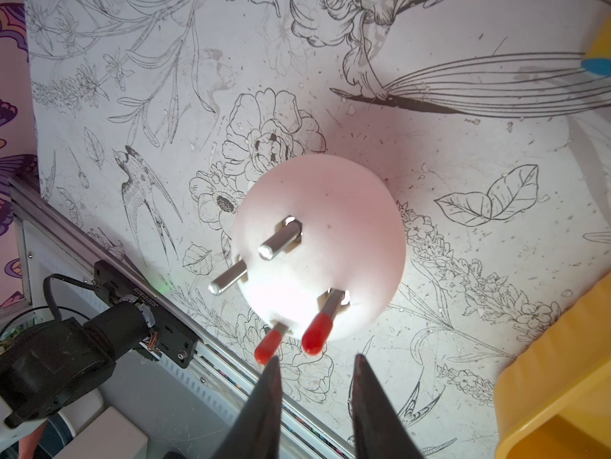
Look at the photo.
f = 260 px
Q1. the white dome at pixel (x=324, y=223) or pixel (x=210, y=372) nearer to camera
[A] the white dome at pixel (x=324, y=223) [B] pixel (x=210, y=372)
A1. A

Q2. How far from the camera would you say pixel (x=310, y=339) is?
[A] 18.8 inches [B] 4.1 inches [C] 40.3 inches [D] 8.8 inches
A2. B

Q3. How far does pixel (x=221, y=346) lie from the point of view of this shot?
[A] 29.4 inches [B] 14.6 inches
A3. B

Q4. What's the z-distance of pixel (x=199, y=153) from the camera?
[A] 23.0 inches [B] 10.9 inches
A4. B

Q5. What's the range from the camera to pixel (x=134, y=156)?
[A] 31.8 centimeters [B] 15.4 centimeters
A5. A

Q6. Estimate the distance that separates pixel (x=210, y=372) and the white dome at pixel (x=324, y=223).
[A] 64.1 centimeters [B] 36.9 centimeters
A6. B

